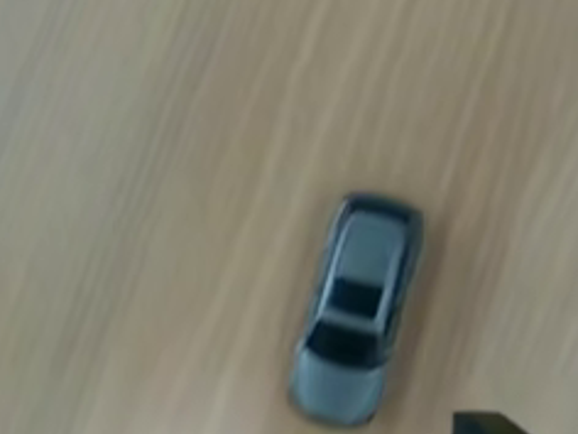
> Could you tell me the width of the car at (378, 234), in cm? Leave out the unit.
2.5
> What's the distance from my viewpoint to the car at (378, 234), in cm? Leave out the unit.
27.0
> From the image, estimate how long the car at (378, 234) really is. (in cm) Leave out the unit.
6.6
